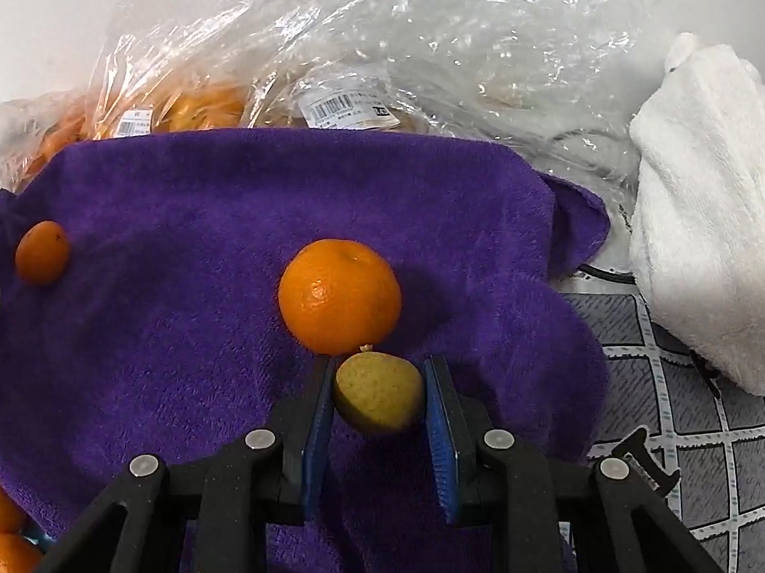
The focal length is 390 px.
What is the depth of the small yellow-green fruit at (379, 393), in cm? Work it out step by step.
True size ~ 2.3 cm
Endpoints: (379, 352), (379, 434)
Size in pixels = 434 - 352 = 82 px
Depth = focal length * true size / size in pixels = 390 * 2.3 / 82 = 10.9 cm
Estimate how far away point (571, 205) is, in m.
0.164
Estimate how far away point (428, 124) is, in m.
0.195
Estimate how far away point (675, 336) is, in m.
0.123
